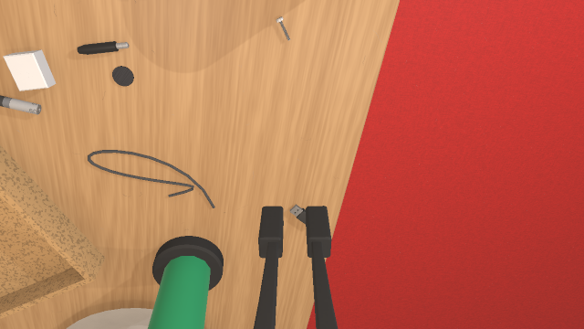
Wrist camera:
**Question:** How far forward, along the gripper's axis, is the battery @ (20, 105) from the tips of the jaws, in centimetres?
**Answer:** approx. 23.2 centimetres

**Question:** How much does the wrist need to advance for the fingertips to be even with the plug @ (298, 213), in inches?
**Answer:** approx. 10.4 inches

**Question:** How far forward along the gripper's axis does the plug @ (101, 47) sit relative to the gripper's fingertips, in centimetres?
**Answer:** approx. 24.6 centimetres

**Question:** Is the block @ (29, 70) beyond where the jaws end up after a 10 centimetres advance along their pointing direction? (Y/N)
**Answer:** Y

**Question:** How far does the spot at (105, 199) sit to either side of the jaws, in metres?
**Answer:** left by 0.222 metres

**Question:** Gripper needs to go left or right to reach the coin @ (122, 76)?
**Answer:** left

